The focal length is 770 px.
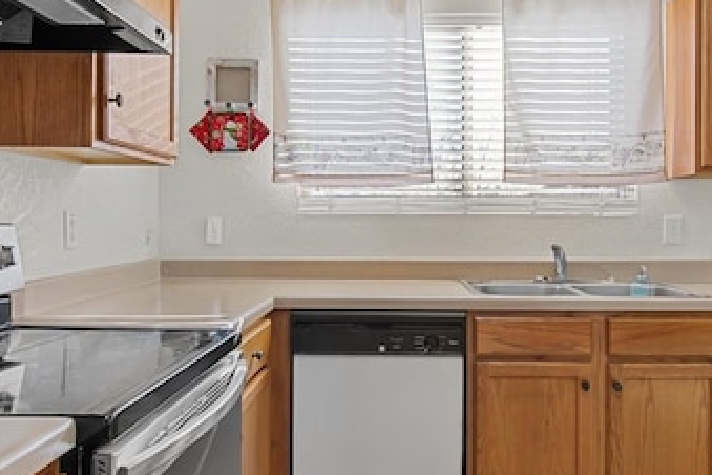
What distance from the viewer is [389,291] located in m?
2.74

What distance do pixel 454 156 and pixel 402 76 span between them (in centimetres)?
40

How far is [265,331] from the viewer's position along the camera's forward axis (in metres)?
2.48

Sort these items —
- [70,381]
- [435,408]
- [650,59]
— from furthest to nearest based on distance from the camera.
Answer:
1. [650,59]
2. [435,408]
3. [70,381]

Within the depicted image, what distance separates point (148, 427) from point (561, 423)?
5.57 feet

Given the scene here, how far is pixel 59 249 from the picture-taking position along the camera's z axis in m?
2.39

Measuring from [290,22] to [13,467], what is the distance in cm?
255

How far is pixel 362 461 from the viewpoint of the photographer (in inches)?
101

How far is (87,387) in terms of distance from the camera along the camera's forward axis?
49.8 inches

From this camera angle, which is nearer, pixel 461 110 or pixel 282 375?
pixel 282 375

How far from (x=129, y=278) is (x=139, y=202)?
0.34 m

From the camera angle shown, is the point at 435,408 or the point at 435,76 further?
the point at 435,76

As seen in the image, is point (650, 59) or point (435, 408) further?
point (650, 59)

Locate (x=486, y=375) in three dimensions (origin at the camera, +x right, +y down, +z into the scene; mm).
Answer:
(437, 459, 2557)

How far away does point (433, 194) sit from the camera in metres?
3.24

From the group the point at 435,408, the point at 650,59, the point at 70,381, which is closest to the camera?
the point at 70,381

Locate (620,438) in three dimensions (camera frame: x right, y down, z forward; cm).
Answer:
(88, 67, 253)

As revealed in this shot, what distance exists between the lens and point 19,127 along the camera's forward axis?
1.93m

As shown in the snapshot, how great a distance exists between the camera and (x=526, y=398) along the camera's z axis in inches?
100

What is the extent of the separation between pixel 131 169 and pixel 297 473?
1301mm

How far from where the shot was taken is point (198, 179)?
3.27m

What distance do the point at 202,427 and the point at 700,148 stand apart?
7.07ft

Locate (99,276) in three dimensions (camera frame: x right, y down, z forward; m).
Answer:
(-0.85, 0.13, 2.62)
